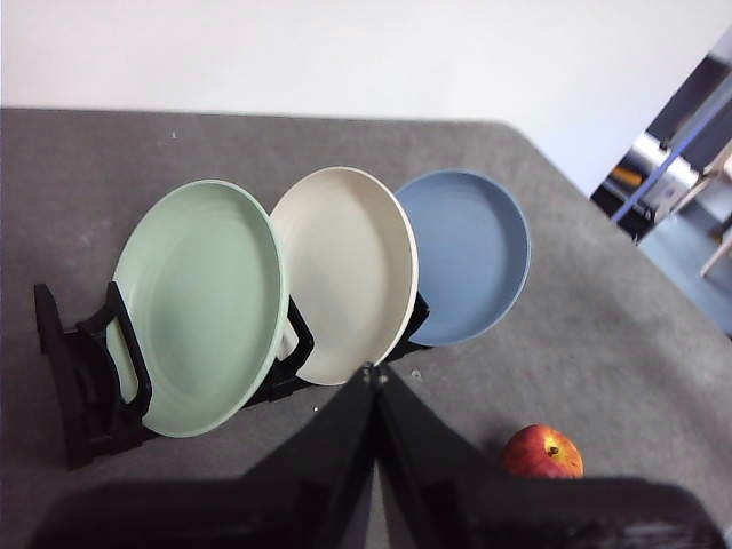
Per the end effector's camera, does it need to go up or down to point at the apple? Reply in plain English.
It's down.
Give the lateral move that would center the gripper on the apple. Report lengths in m. Reply in plain English.
It comes to 0.154m to the right.
What forward distance along the gripper's axis separates the fingertips from the rack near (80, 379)? Report lengths in m. Reply in plain English.
Roughly 0.247m ahead of the tips.
The blue plate near (463, 255) closer than 0.8m to the fingertips? True or false?
true
from the fingertips, is the green plate near (200, 302) under 0.7m away
True or false?
true
